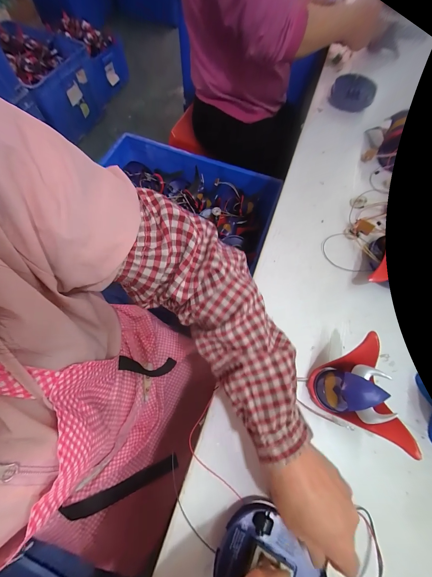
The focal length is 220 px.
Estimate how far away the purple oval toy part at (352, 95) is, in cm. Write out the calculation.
Edges: (329, 92), (376, 92)
True span ≈ 12.0 cm
Span in pixels = 376 − 329 = 47 px
Distance = focal length × true span ÷ span in pixels = 220 × 12.0 ÷ 47 = 56.2 cm
